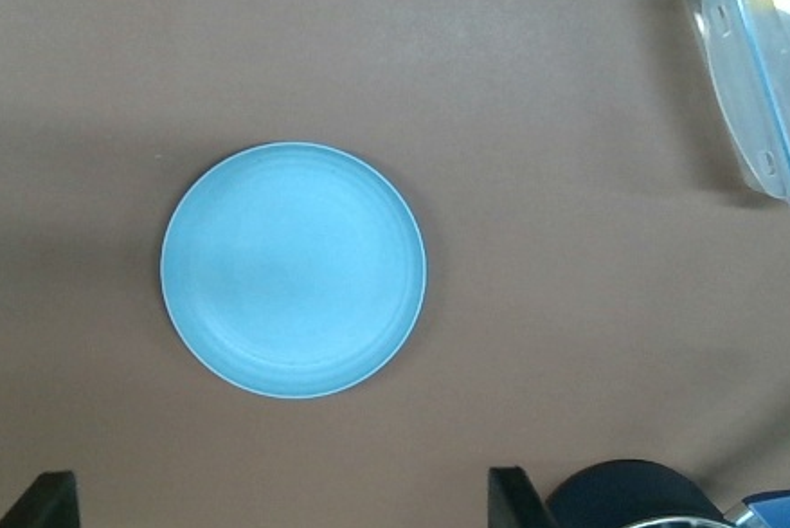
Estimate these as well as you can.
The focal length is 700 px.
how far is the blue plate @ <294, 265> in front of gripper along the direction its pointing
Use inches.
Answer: 14.9 in forward.
